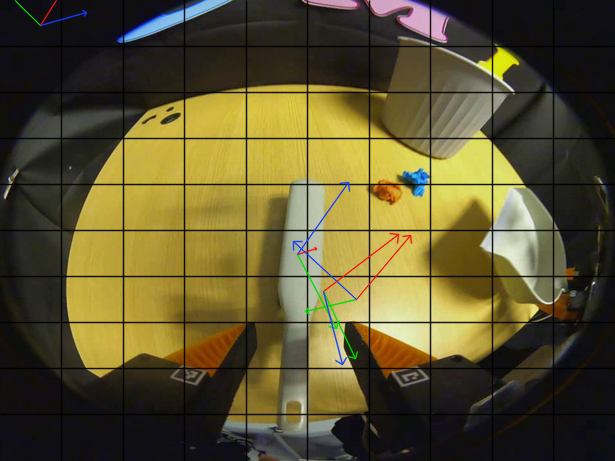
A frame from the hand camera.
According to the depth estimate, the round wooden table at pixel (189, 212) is 23.7 centimetres from the camera.
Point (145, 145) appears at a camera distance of 29.2 centimetres.
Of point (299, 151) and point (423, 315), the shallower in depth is point (423, 315).
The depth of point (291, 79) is 40.2 centimetres.
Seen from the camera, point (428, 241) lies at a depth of 25.4 centimetres.
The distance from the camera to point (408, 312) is 20.9 centimetres.
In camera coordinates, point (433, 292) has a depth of 22.2 centimetres.
